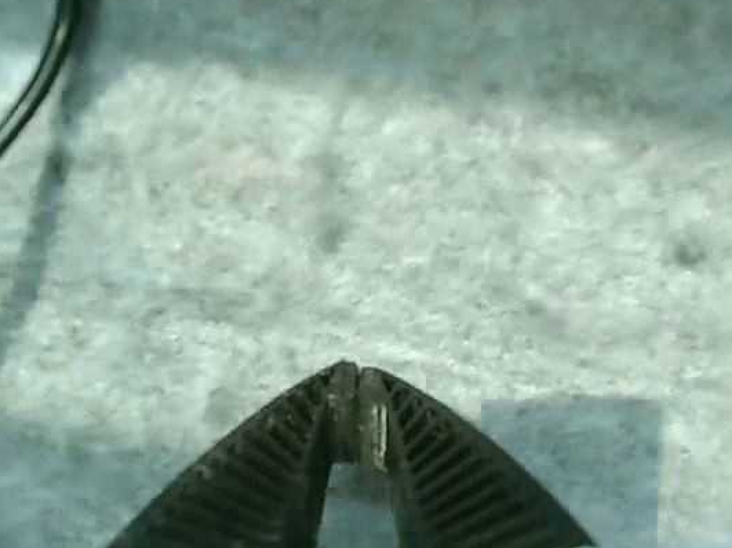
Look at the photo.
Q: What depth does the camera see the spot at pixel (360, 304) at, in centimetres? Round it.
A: ~13 cm
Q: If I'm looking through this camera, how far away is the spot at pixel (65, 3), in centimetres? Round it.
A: ~12 cm
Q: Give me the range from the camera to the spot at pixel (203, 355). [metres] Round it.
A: ~0.14 m
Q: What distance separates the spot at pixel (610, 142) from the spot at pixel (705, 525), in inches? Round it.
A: ~3 in
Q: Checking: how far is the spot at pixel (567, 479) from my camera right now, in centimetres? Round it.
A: ~13 cm
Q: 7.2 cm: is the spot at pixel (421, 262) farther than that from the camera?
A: Yes
